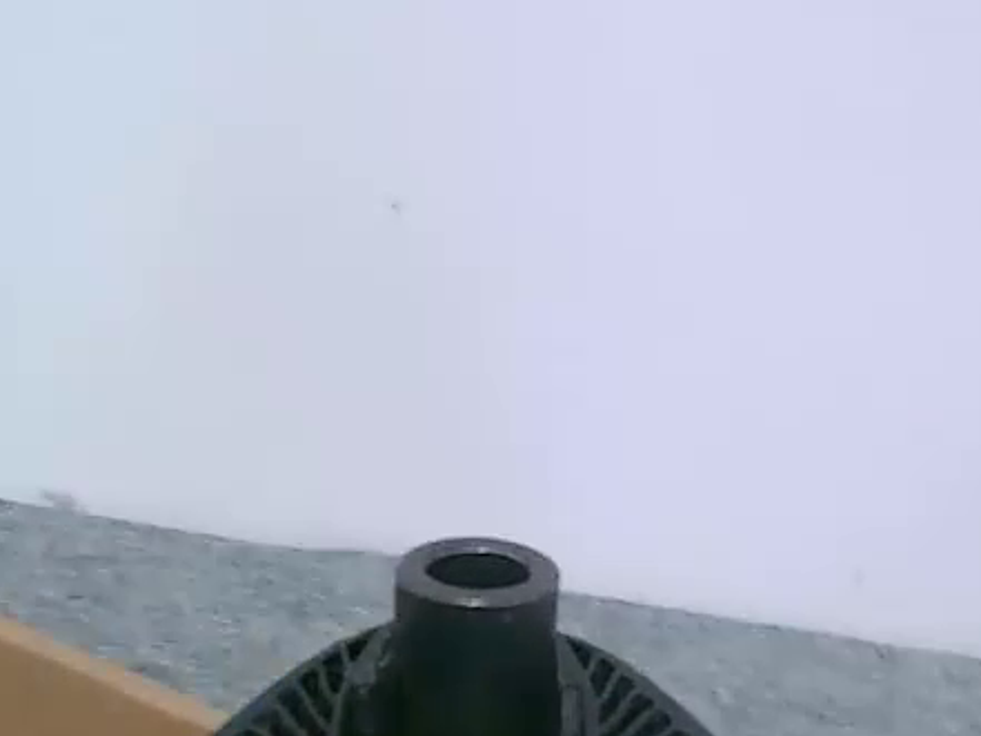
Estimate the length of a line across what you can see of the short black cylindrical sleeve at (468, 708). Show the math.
True size ≈ 1.9 cm
Edges: (394, 708), (557, 708)
Size in pixels = 557 − 394 = 163 px
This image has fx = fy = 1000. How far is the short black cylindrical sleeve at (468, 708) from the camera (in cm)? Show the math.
Distance = focal length × true size ÷ size in pixels = 1000 × 1.9 ÷ 163 = 11.7 cm
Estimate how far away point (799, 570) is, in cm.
43.7
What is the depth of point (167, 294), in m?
0.36
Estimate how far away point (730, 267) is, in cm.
39.0
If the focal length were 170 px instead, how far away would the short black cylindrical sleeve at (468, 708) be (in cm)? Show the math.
Distance = focal length × true size ÷ size in pixels = 170 × 1.9 ÷ 163 = 2.0 cm
